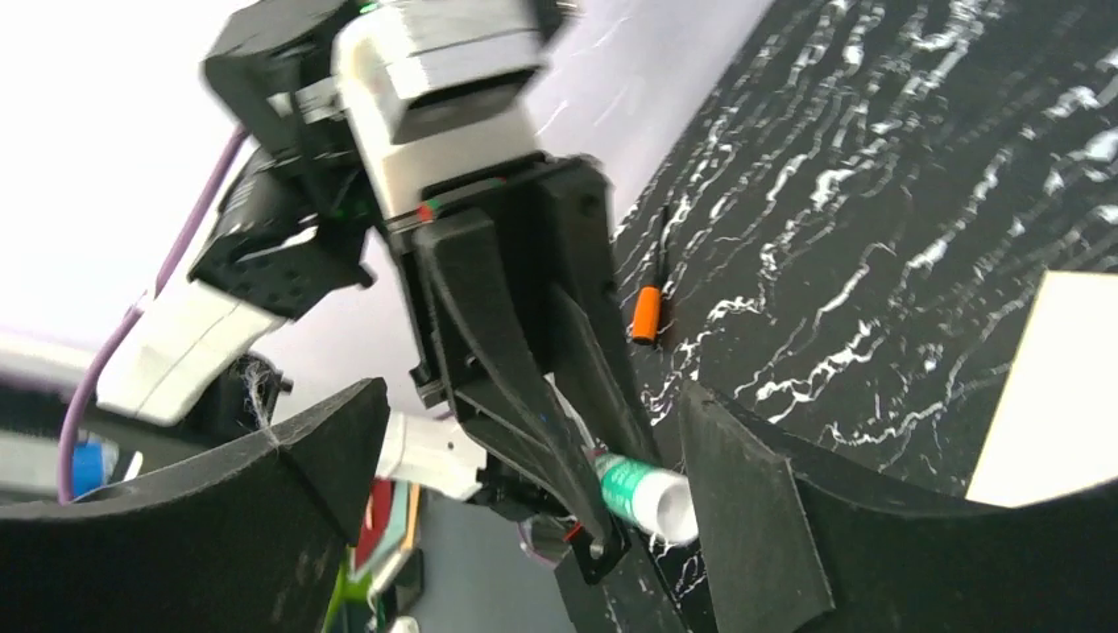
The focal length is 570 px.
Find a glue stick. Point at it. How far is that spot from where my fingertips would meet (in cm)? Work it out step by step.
Where the fingertips would meet: at (529, 390), depth: about 14.9 cm
Glue stick: at (646, 491), depth: about 17.2 cm
Ahead = object depth - fingertip depth = 17.2 - 14.9 = 2.3 cm
Right of the fingertips: about 3.4 cm
Down from the fingertips: about 3.3 cm
Total distance = sqrt(ahead^2 + right^2 + down^2) = sqrt(2.3^2 + 3.4^2 + 3.3^2) = 5.3 cm
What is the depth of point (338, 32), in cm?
19.8
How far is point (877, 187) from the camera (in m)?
0.470
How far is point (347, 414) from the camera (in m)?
0.117
